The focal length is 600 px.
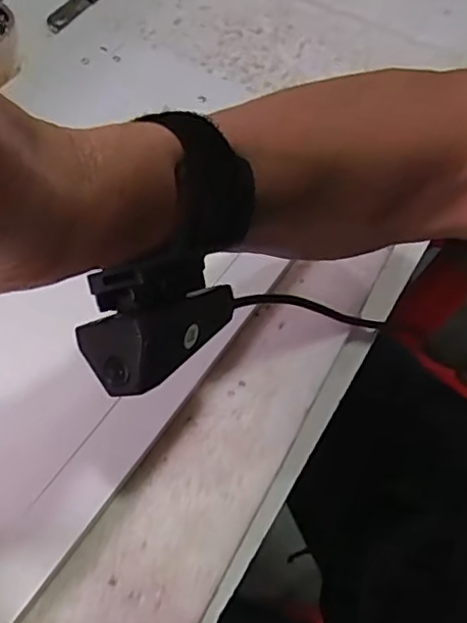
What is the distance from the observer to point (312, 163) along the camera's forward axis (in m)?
0.244

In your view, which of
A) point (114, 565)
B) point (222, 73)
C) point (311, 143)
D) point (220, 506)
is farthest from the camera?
point (222, 73)

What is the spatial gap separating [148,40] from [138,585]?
0.446 meters

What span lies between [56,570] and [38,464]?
0.168 ft

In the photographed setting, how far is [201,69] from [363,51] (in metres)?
0.155

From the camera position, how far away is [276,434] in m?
0.340

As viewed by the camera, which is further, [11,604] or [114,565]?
[114,565]

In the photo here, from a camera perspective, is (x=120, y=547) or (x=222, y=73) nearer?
(x=120, y=547)

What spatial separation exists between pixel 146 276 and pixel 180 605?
0.163m

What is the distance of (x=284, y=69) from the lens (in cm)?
53.9

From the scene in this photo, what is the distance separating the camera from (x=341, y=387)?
1.277 feet

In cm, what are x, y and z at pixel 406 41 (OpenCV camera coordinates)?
(14.3, -23.8, 59.8)

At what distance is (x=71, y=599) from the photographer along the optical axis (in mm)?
263

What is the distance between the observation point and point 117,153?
0.179m

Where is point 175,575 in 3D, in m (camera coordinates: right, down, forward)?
(-0.030, 0.128, 0.284)

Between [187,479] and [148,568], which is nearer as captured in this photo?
[148,568]

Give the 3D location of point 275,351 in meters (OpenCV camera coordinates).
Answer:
(0.021, 0.025, 0.373)

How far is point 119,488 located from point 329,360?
0.151 meters

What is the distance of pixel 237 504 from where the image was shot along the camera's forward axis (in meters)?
0.311

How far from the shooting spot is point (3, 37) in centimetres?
45.5

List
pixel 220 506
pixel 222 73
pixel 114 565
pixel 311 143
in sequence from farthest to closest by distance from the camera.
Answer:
pixel 222 73, pixel 220 506, pixel 114 565, pixel 311 143

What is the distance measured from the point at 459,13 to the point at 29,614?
0.625 metres

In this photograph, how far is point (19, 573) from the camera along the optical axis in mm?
259
